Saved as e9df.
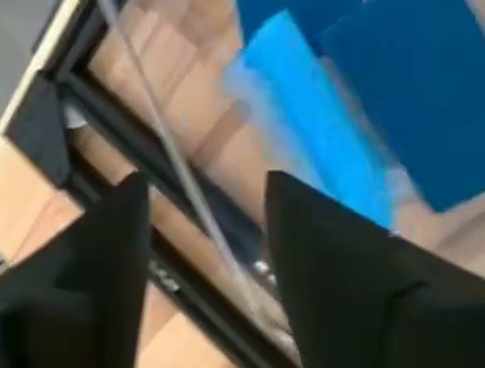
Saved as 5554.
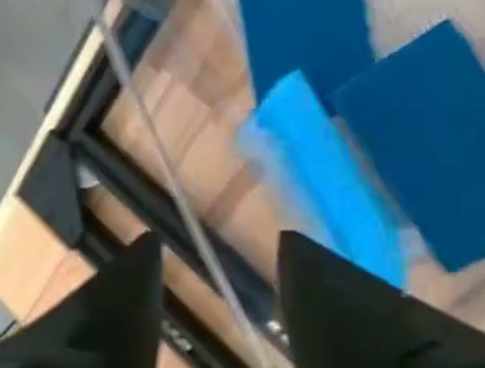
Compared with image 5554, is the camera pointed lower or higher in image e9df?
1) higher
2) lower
2) lower

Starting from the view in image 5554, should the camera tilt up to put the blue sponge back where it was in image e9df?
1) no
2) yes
1) no

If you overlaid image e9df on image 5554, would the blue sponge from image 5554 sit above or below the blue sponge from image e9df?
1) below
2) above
1) below

